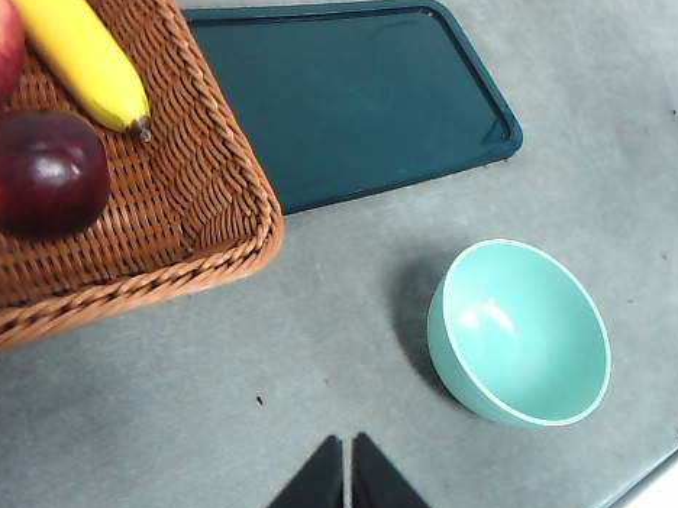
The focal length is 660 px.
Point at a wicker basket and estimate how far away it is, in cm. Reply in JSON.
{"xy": [200, 225], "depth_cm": 37.3}
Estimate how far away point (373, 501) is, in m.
0.095
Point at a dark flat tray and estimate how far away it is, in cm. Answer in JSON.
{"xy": [345, 93], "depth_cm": 49.1}
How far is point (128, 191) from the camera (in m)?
0.376
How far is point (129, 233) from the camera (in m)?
0.366
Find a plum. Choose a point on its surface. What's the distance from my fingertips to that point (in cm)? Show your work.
Where the fingertips would meet: pixel (353, 453), depth ~ 12.3 cm
Plum: pixel (41, 171), depth ~ 29.9 cm
Ahead = object depth - fingertip depth = 29.9 - 12.3 = 17.6 cm
Right of the fingertips ~ -14.0 cm
Down from the fingertips ~ -8.6 cm
Straight-line distance = sqrt(ahead**2 + right**2 + down**2) = sqrt(17.6**2 + (-14.0)**2 + (-8.6)**2) = 24.1 cm
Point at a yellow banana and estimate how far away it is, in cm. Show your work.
Location: (67, 34)
Edge pixels: (41, 55), (96, 15)
Size in the image = sqrt((96 - 41)**2 + (55 - 15)**2) = 68 px
Physical size ~ 3.7 cm
Depth = focal length * physical size / size in the image = 660 * 3.7 / 68 = 35.9 cm
